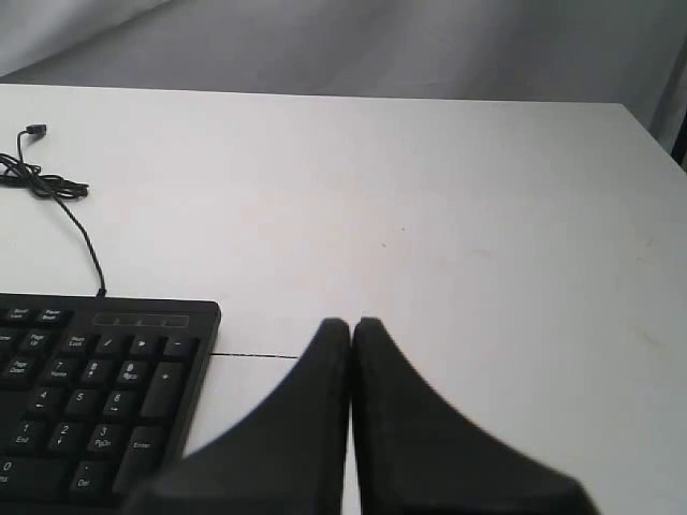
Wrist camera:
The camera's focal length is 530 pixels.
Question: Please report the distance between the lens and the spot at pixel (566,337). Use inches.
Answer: It's 13.8 in away.

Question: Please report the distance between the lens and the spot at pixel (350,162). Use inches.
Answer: It's 20.7 in away.

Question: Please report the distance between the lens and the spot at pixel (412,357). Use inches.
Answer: It's 13.1 in away.

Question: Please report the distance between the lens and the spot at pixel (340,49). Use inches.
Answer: It's 34.2 in away.

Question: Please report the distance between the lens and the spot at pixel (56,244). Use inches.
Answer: It's 16.1 in away.

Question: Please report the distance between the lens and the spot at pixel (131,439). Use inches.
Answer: It's 10.1 in away.

